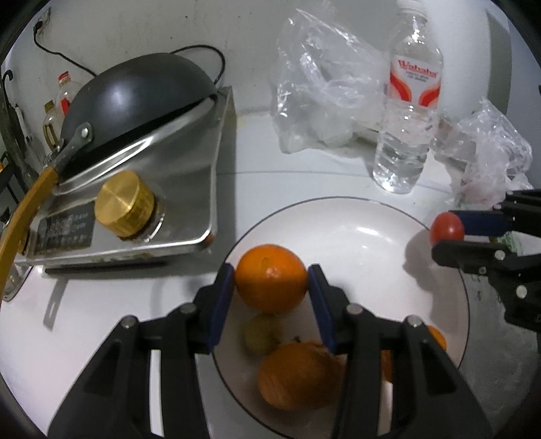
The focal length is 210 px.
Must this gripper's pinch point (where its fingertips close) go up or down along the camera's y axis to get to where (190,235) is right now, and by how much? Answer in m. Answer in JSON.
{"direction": "up", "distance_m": 0.025}

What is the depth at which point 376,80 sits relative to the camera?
16.8cm

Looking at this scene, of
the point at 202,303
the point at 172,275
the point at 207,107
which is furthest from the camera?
the point at 207,107

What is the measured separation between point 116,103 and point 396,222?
32.2 cm

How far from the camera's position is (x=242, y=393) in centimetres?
7.7

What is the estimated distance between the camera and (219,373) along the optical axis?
83 mm

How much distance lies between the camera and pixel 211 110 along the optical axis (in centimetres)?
23.0

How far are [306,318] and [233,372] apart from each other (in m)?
0.06

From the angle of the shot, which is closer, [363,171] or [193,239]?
[193,239]

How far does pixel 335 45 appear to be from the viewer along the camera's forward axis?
0.544 ft

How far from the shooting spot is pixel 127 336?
0.05 meters

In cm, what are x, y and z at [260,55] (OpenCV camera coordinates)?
(-2.0, -37.4, 36.7)

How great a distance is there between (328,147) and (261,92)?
265 mm

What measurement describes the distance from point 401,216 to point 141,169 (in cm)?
22.1

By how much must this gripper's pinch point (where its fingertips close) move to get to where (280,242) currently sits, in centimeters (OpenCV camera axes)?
(0.9, -1.6, 2.7)

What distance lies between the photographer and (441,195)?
8.06 inches

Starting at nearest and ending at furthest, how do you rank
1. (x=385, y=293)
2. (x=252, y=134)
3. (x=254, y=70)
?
1. (x=385, y=293)
2. (x=252, y=134)
3. (x=254, y=70)

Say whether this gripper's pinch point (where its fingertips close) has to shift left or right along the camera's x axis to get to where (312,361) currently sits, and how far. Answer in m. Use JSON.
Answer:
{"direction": "right", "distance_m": 0.019}

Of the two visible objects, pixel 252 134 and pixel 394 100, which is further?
pixel 252 134

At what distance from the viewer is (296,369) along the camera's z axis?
0.230 ft

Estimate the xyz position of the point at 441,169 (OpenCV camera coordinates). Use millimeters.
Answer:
(284, -80, 246)

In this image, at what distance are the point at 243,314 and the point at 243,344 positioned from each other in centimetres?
2.0

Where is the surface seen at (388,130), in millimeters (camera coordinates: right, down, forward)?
(123, -91, 174)

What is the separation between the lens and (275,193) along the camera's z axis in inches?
9.07

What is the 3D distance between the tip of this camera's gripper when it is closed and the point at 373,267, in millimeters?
85

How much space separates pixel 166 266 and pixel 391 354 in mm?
185

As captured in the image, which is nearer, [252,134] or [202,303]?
[202,303]
